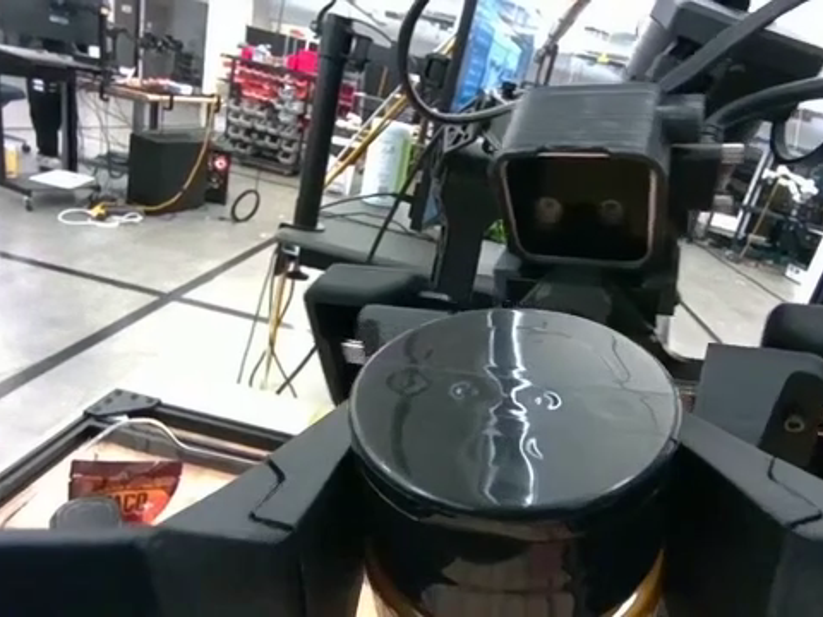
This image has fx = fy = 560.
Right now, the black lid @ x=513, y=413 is 36 mm from the gripper tips.
